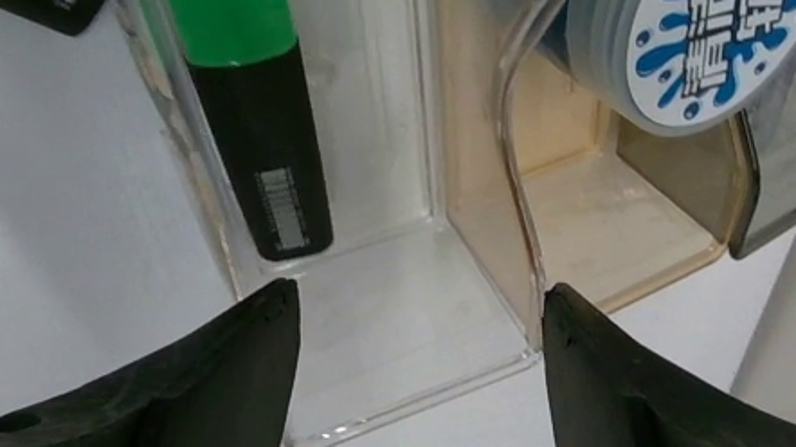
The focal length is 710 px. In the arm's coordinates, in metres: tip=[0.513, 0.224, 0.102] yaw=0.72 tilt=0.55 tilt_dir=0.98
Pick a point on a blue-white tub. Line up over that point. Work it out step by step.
Blue-white tub: at (701, 2)
Spot straight below the gripper: (304, 137)
Error right in the image ≈ 0.074 m
Error up in the image ≈ 0.045 m
Image right, in the arm's axes = (cos(yaw), sin(yaw)) = (cos(0.72), sin(0.72)) = (0.752, 0.659)
Image up, in the arm's axes = (-sin(yaw), cos(yaw)) = (-0.659, 0.752)
Move = error right × image right + error up × image up = 0.074 × (0.752, 0.659) + 0.045 × (-0.659, 0.752) = (0.026, 0.083) m
Target = tip + move = (0.513, 0.224) + (0.026, 0.083) = (0.539, 0.307) m
Distance to move = √(0.026² + 0.083²) = 0.087 m
Lined up before moving (within 0.02 m)? 0.087 ≥ 0.02, so no
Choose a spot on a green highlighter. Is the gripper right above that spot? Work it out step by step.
Green highlighter: at (242, 72)
Spot straight below the gripper: (304, 137)
Error right in the image ≈ -0.012 m
Error up in the image ≈ 0.024 m
Image right, in the arm's axes = (cos(yaw), sin(yaw)) = (cos(0.72), sin(0.72)) = (0.752, 0.659)
Image up, in the arm's axes = (-sin(yaw), cos(yaw)) = (-0.659, 0.752)
Move = error right × image right + error up × image up = -0.012 × (0.752, 0.659) + 0.024 × (-0.659, 0.752) = (-0.025, 0.010) m
Target = tip + move = (0.513, 0.224) + (-0.025, 0.010) = (0.488, 0.234) m
Distance to move = √((-0.025)² + 0.010²) = 0.027 m
Lined up (within 0.02 m)? 0.027 ≥ 0.02, so no
